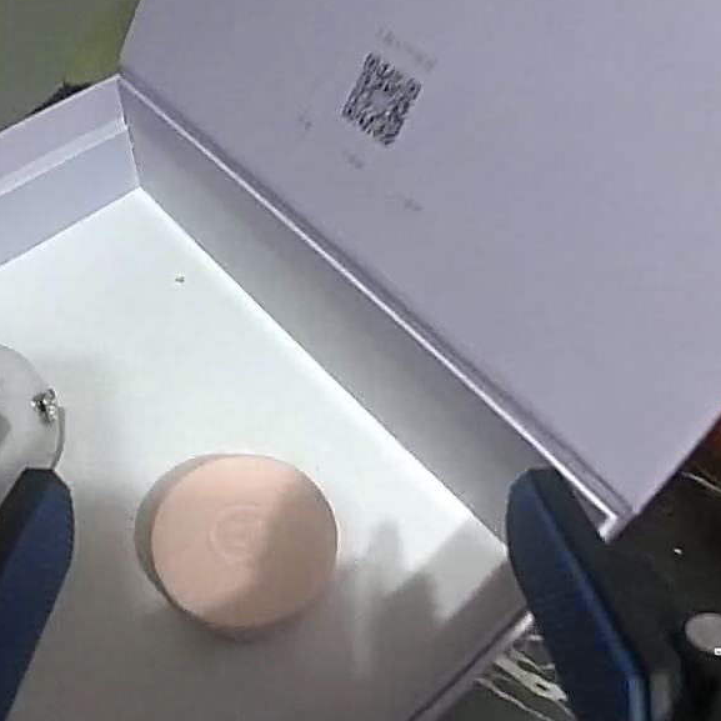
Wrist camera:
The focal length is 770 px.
For the pink disc to be kept by the crop, which half of the frame should be trimmed off, right or left?
(A) left (B) right
=> B
For a person standing where the camera is and facing the same way, which hand, right or left, is farther from the pink disc?
(A) left (B) right
=> B
